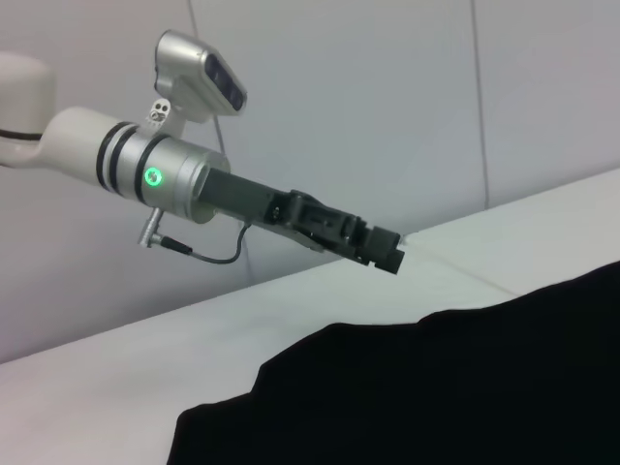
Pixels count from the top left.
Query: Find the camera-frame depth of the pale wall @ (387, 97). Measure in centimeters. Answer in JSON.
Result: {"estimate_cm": 84.7}
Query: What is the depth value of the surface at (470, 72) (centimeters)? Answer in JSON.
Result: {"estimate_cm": 87.6}
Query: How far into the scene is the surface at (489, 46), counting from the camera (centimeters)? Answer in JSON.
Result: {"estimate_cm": 87.2}
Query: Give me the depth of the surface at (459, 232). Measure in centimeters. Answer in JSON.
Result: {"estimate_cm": 86.1}
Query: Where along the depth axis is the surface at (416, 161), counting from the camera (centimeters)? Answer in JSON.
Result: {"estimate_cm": 89.4}
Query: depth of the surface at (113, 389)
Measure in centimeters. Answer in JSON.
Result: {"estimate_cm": 60.2}
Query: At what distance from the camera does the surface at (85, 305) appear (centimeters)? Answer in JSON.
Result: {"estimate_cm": 79.7}
